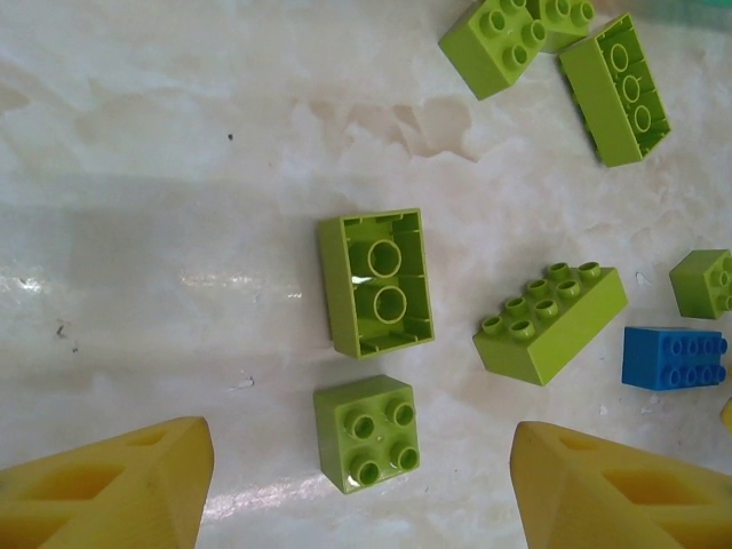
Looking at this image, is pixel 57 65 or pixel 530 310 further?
pixel 530 310

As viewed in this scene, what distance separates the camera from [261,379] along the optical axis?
15.7 centimetres

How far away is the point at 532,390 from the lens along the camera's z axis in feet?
0.717

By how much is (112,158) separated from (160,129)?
0.67 inches

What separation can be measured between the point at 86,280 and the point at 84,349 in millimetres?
20

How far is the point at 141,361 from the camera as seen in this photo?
0.458ft

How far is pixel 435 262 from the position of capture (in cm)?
19.1

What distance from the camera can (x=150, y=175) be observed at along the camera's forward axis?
140 millimetres

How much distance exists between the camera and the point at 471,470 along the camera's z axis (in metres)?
0.202

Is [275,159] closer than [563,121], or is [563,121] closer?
[275,159]

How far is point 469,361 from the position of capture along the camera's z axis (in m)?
0.200

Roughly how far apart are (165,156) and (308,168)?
1.90 inches

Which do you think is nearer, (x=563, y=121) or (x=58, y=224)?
(x=58, y=224)

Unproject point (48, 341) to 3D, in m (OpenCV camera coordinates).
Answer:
(-0.089, 0.018, 0.128)

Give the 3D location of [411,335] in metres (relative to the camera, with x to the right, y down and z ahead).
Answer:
(0.019, 0.021, 0.161)

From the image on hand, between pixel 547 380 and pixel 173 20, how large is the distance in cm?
18.6

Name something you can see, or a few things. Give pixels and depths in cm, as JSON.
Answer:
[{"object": "lime four-stud brick", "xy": [366, 432], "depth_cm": 15.2}]

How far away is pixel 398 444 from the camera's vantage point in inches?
6.26
